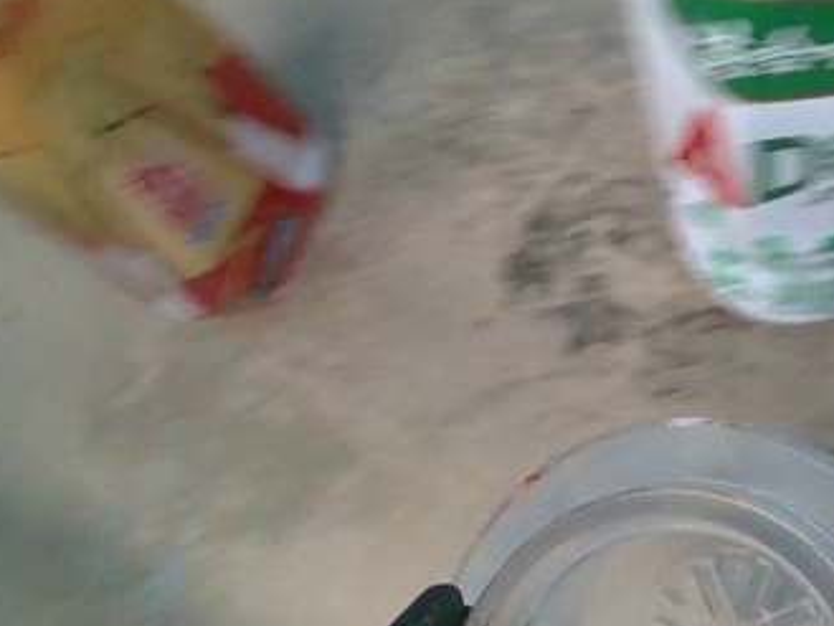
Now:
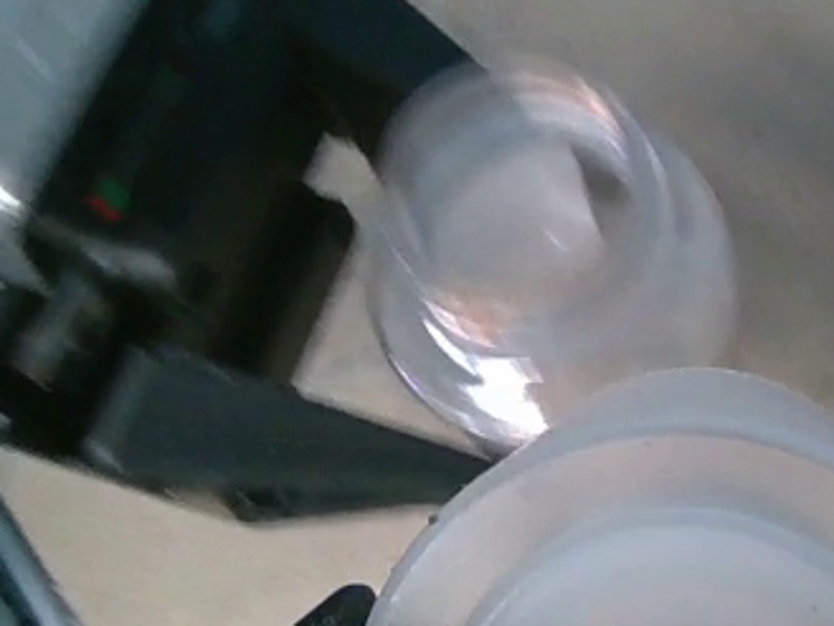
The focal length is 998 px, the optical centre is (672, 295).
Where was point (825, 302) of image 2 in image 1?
[55, 439]
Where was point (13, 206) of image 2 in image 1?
out of view
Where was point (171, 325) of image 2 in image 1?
out of view
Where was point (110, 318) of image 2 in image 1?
out of view
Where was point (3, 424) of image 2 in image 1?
out of view
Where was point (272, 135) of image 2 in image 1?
out of view
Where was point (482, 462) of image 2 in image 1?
out of view
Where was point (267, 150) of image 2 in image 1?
out of view
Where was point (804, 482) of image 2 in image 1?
moved
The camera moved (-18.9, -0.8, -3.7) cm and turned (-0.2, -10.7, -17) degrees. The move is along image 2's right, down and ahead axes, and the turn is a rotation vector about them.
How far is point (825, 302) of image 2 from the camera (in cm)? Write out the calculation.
In image 1: (55, 439)
Lens distortion: small
Corrected for the turn = (55, 439) rotated by (0.2, 10.7, 17) degrees = (274, 279)
Disparity in x = 274 - 825 = -551 px
Pixels from centre = 274 - 672 = -398 px
Depth = (focal length · move right - pixels from centre · move ahead) / disparity = (998 · (-18.9) - (-398) · (-3.7)) / (-551) = (-18862.2 - 1472.6) / (-551) = -20334.8 / (-551) = 36.9 cm
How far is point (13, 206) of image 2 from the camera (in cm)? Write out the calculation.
In image 1: out of view, so can't triangulate
Depth by eye ≈ 10.6 cm
